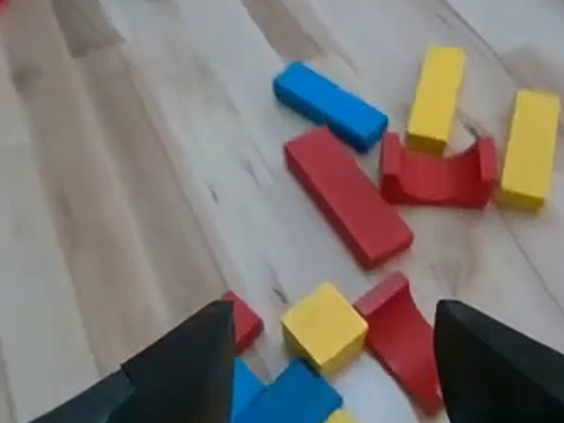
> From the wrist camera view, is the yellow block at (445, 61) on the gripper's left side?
No
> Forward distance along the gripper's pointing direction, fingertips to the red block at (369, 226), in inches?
Around 7.1 inches
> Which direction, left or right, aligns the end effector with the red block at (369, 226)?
Right
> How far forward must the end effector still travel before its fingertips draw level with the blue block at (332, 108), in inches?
Around 9.6 inches
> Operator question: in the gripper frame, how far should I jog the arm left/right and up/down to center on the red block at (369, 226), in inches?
Right: 1.4 inches; down: 1.8 inches
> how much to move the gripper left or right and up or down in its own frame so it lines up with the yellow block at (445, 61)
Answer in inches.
Right: 3.6 inches; up: 1.4 inches
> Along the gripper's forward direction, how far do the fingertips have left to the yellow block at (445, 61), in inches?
Around 10.5 inches
